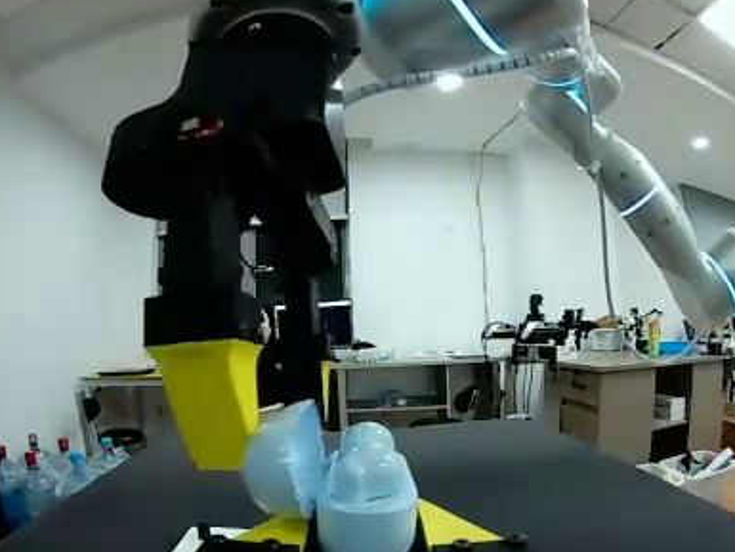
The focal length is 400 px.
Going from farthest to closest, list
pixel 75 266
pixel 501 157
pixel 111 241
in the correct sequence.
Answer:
pixel 501 157
pixel 111 241
pixel 75 266

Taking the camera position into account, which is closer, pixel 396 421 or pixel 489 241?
pixel 396 421

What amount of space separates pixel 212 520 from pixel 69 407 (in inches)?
94.94

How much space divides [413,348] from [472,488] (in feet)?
8.167

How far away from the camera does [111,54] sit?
63.17 inches

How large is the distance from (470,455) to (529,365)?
1.996m

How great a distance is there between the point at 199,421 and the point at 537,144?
3441 mm

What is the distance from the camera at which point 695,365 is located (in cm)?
150.3

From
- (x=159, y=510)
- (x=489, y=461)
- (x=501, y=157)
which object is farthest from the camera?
(x=501, y=157)

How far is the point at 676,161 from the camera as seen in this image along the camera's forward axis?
274.8cm

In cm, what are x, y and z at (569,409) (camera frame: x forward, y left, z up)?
(174.3, -101.8, -62.6)

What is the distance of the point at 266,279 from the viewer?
9.755ft

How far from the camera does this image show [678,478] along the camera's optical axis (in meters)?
1.113

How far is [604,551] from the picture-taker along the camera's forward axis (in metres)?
0.209

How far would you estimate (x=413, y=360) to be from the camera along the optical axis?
2.369 metres

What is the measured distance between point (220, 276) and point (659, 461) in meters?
2.208

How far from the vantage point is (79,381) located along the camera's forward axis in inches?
81.28

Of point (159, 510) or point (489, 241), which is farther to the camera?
point (489, 241)

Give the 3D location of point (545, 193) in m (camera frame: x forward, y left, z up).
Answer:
(2.914, -1.376, 0.692)

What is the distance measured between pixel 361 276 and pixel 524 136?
1728 mm

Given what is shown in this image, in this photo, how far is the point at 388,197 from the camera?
10.131ft

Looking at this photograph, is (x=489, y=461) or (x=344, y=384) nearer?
(x=489, y=461)

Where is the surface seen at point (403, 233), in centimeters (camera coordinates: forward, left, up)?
(303.0, -27.2, 32.1)
